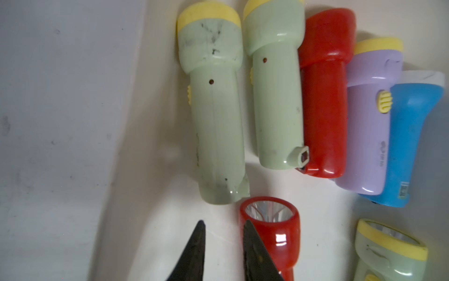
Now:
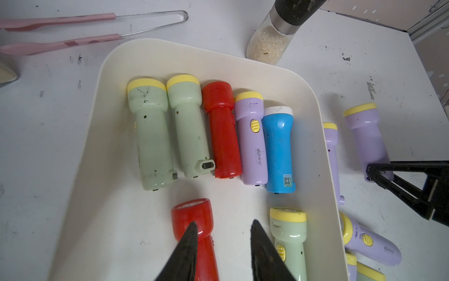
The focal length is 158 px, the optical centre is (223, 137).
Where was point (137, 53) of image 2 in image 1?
out of view
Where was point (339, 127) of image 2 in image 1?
out of view
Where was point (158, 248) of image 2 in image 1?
[212, 249]
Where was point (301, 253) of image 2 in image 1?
out of view
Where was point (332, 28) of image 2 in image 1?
out of view
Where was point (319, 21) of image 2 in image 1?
out of view
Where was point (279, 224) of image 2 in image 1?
[385, 253]
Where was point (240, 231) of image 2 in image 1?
[313, 241]
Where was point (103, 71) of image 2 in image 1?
out of view
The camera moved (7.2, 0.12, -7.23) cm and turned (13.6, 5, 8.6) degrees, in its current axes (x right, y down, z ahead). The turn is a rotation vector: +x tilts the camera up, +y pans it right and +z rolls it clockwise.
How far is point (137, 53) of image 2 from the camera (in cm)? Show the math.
Same point in image 1: out of view, so can't triangulate
Depth ~ 17.2 cm
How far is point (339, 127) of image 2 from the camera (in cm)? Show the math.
Same point in image 1: out of view, so can't triangulate
Depth ~ 32.1 cm
